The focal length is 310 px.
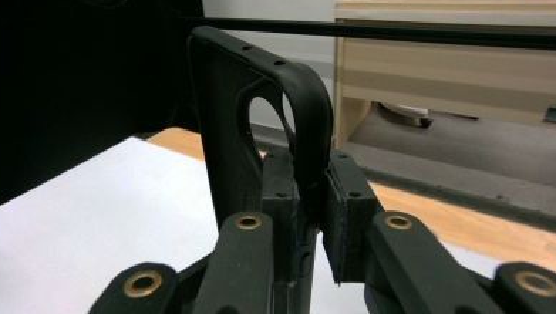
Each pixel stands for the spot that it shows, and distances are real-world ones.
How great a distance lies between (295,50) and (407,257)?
1.51 metres

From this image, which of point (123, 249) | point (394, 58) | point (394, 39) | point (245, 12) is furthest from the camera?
point (245, 12)

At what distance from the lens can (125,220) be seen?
0.43m

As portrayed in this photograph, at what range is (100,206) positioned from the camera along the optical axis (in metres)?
0.45

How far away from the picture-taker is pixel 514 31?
784mm

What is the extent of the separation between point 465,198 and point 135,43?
162.0 centimetres

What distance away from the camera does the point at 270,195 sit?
7.7 cm

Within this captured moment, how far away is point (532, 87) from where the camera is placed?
1083mm

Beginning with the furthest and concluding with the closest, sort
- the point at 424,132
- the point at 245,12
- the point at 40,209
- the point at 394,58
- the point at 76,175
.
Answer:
the point at 424,132
the point at 245,12
the point at 394,58
the point at 76,175
the point at 40,209

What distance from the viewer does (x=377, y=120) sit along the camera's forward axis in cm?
195.8

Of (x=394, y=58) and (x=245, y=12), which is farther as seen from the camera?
(x=245, y=12)

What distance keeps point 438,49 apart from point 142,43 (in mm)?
1278

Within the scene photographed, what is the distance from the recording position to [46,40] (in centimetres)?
112.1

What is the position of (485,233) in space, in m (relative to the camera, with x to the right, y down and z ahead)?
(0.264, 0.098, 0.389)

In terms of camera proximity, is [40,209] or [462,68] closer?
[40,209]

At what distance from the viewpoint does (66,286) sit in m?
0.34

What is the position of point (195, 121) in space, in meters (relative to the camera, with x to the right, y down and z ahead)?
(-0.428, -0.185, 1.607)

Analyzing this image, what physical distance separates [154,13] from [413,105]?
1.21 metres

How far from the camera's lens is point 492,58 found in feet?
3.61

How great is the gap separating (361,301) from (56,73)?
1342 millimetres

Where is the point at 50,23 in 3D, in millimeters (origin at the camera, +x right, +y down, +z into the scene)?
(-836, -492, 1126)

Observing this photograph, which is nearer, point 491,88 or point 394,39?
point 394,39

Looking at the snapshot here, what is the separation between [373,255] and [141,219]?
41.7cm
